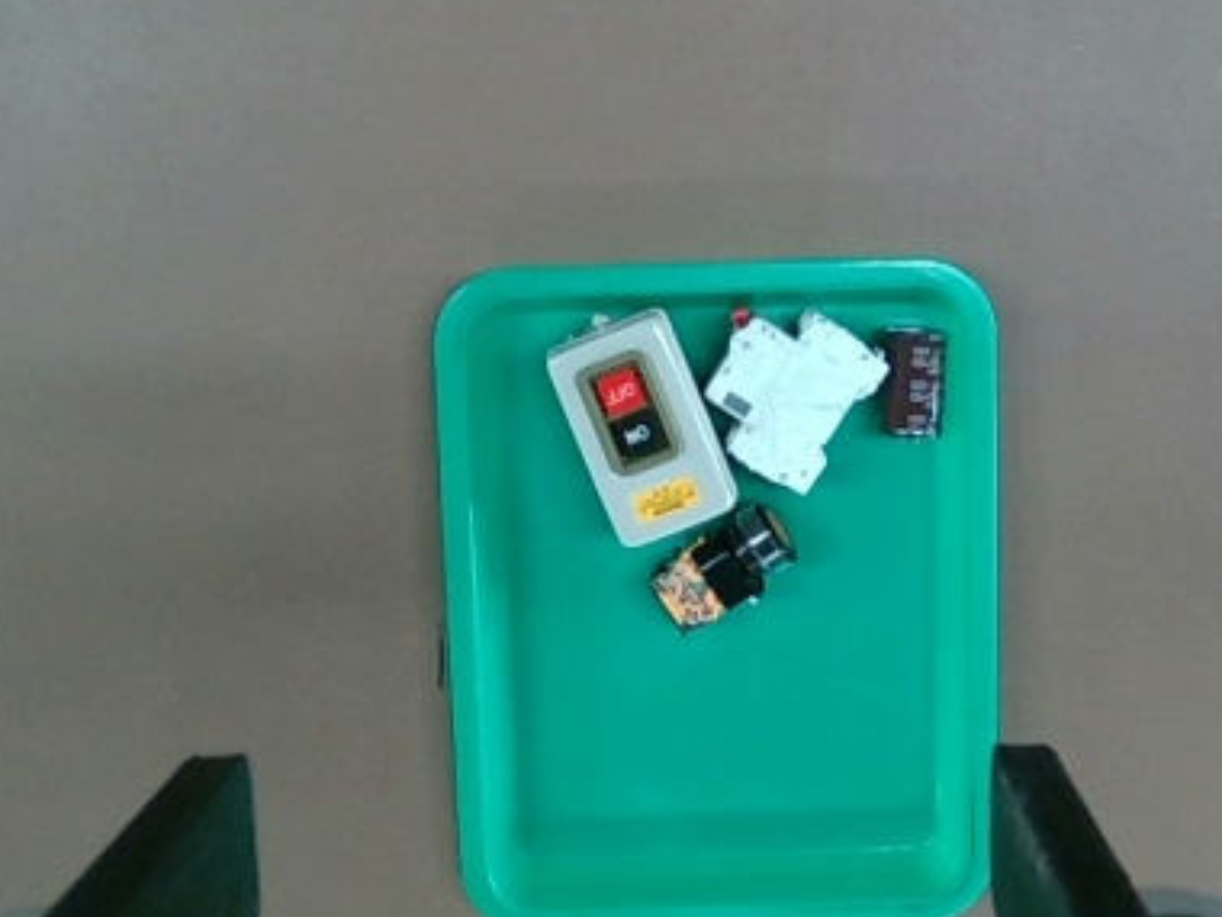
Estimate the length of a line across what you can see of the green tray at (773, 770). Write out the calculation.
Actual size ≈ 26.4 cm
Edges: (448, 604), (995, 589)
Apparent size = √((995 - 448)² + (604 - 589)²) = 547 px
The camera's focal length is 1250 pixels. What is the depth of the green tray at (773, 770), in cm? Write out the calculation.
Depth = focal length · actual size / apparent size = 1250 · 26.4 / 547 = 60.3 cm
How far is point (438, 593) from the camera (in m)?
0.62
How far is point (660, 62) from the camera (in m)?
0.59
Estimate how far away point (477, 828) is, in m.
0.61
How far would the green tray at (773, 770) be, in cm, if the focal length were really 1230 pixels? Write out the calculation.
Depth = focal length · actual size / apparent size = 1230 · 26.4 / 547 = 59.4 cm
